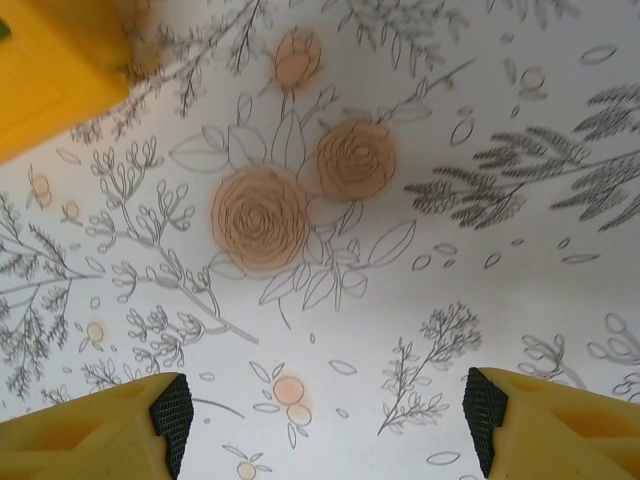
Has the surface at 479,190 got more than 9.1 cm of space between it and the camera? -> Yep
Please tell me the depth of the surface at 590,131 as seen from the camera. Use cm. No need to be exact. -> 11
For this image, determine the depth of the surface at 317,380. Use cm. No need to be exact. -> 14
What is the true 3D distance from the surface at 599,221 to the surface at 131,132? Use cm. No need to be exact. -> 17
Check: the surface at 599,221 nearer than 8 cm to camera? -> Nope
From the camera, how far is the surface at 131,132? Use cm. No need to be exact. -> 15
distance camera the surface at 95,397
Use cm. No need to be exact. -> 8
